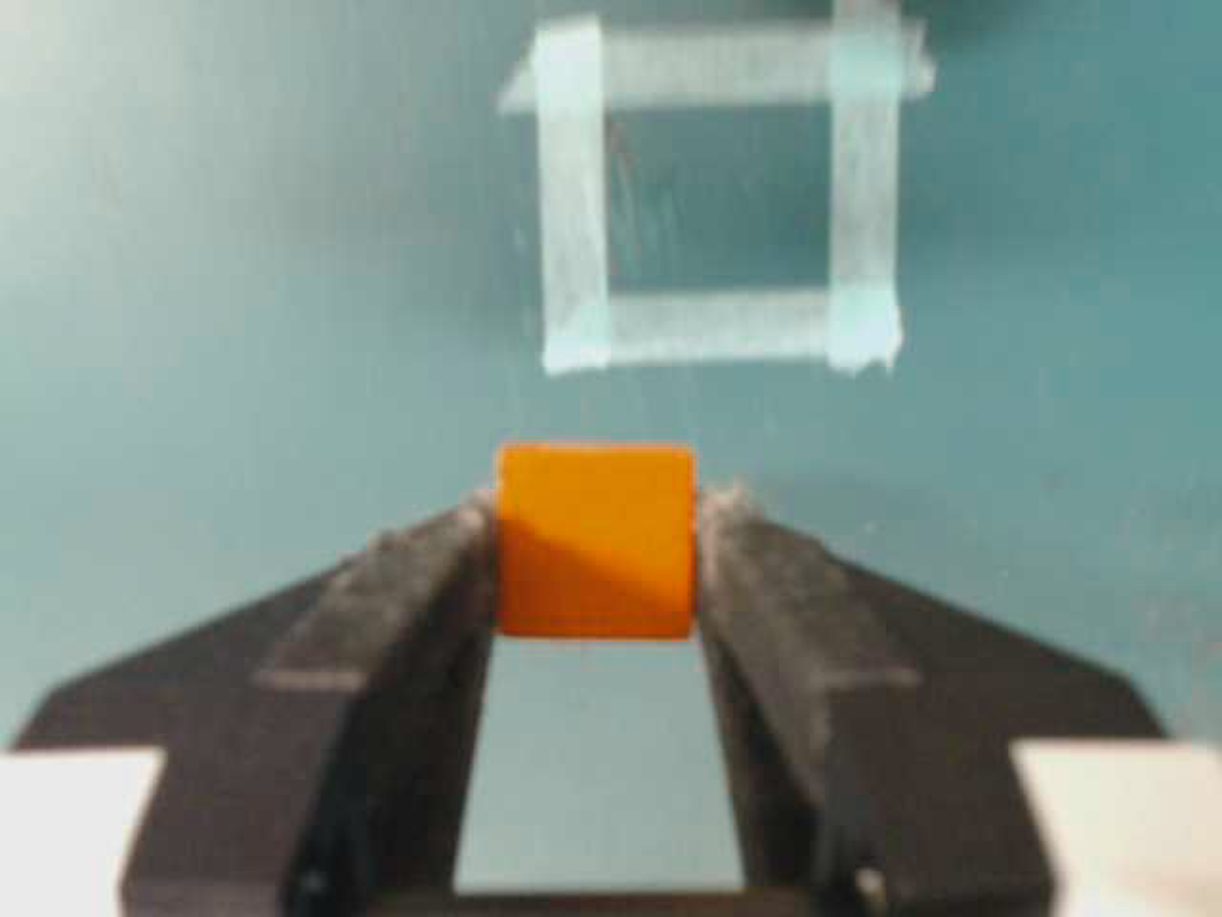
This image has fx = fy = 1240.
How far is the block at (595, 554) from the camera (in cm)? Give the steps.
Actual span ≈ 2.4 cm
Endpoints: (595, 446), (595, 639)
Span in the image = 639 - 446 = 193 px
Distance from the camera = focal length * actual span / span in the image = 1240 * 2.4 / 193 = 15.4 cm
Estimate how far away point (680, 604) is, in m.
0.15
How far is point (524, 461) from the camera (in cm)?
15.0
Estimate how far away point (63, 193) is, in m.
0.23
